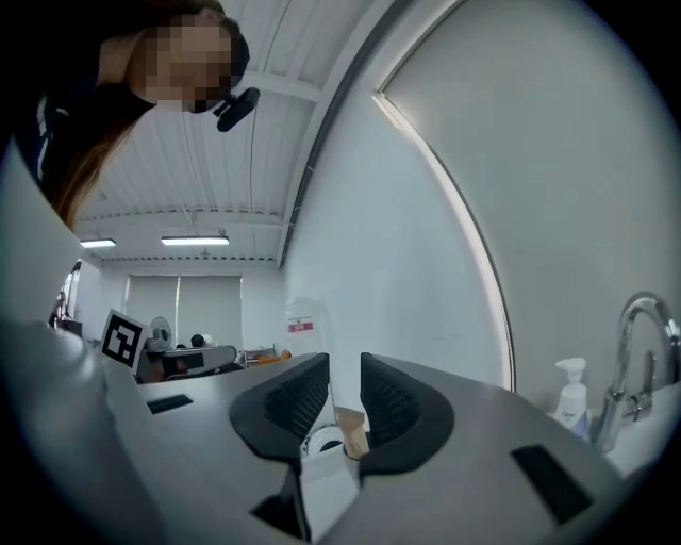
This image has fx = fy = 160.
depth at the spot at pixel column 292, row 215 ... 101.7 in
the spot at pixel column 351, row 313 distance from lens ... 34.6 in
the spot at pixel column 434, row 237 depth from viewpoint ... 17.3 in
3D distance between the spot at pixel column 363, row 343 and the spot at pixel column 230, row 295 ... 193.9 in
the spot at pixel column 363, row 343 z-depth ... 30.1 in
